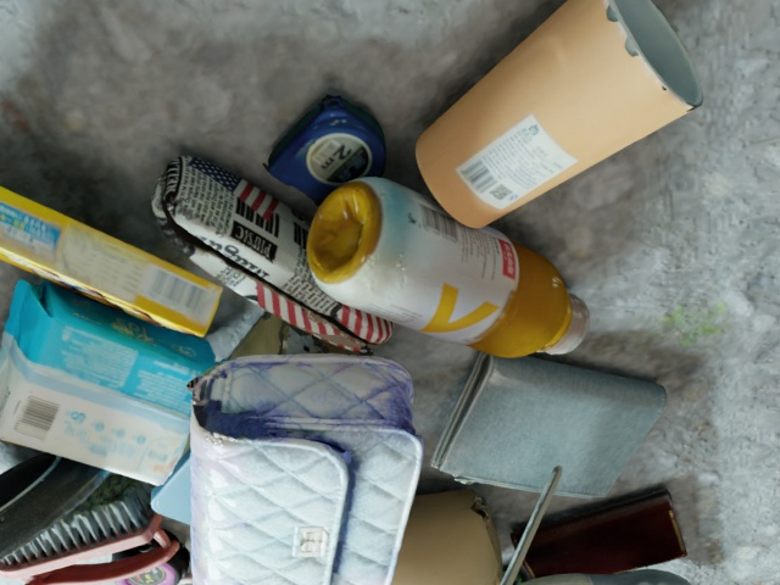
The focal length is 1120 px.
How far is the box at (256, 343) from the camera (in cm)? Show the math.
Endpoints: (302, 334), (152, 508)
Real size ≈ 15.3 cm
Apparent size = √((302 − 152)² + (508 − 334)²) = 230 px
Depth = focal length × real size / apparent size = 1120 × 15.3 / 230 = 74.5 cm
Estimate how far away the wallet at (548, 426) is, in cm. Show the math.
Endpoints: (455, 407), (644, 441)
Real size ≈ 13.0 cm
Apparent size = √((644 − 455)² + (441 − 407)²) = 192 px
Depth = focal length × real size / apparent size = 1120 × 13.0 / 192 = 75.8 cm
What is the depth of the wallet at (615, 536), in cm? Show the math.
Endpoints: (523, 566), (679, 526)
Real size ≈ 12.6 cm
Apparent size = √((679 − 523)² + (566 − 526)²) = 161 px
Depth = focal length × real size / apparent size = 1120 × 12.6 / 161 = 87.7 cm
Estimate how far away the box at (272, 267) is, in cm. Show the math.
Endpoints: (158, 179), (388, 337)
Real size ≈ 15.7 cm
Apparent size = √((388 − 158)² + (337 − 179)²) = 279 px
Depth = focal length × real size / apparent size = 1120 × 15.7 / 279 = 63.0 cm
